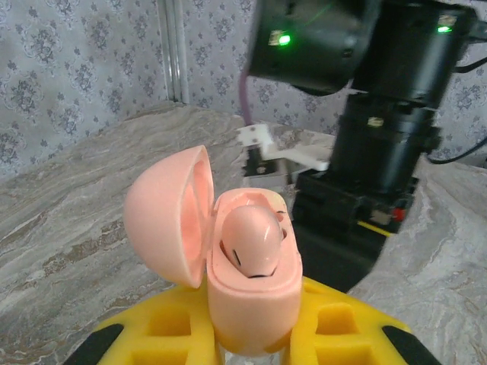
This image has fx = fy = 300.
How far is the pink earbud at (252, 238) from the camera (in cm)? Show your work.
Actual size: about 1.4 cm
Edges: (252, 205), (252, 277)
Size in the image = 277 - 205 = 72 px
Depth = focal length * actual size / size in the image = 300 * 1.4 / 72 = 5.8 cm
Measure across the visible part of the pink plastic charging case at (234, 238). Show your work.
Actual size: about 3.2 cm
Edges: (185, 285), (280, 196)
Size in the image = sqrt((280 - 185)^2 + (285 - 196)^2) = 130 px
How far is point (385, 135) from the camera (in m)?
0.178
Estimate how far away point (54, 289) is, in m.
0.302
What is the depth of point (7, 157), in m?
0.464
